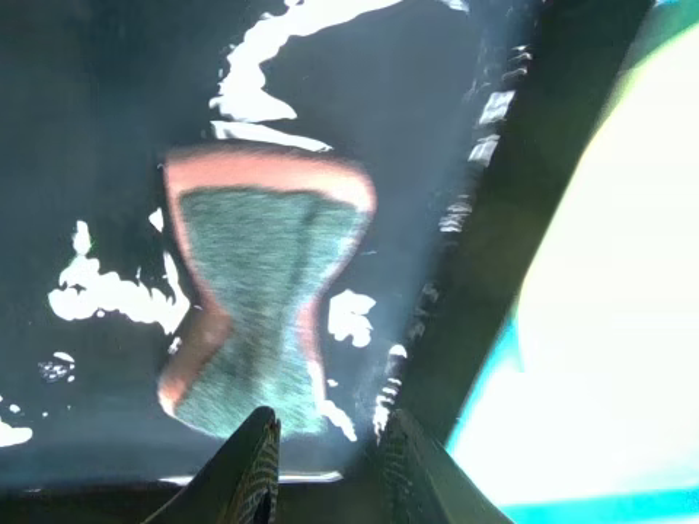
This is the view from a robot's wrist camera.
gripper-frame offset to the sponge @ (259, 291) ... Left 2.0 centimeters, then up 0.6 centimeters, then forward 4.6 centimeters
